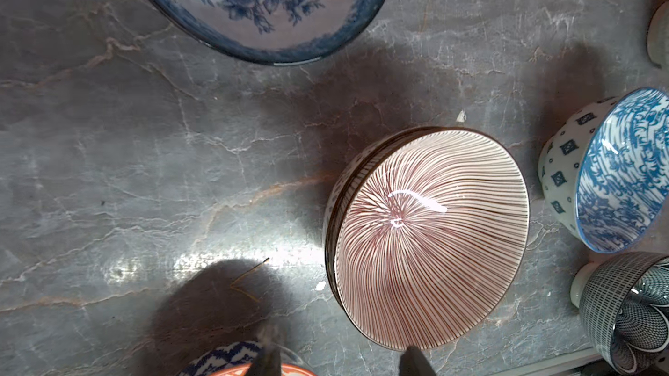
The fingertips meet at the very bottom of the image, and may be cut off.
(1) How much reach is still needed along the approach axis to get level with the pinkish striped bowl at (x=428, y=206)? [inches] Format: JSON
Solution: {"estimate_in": 4.6}
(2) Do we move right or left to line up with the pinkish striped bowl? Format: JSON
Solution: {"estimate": "right"}
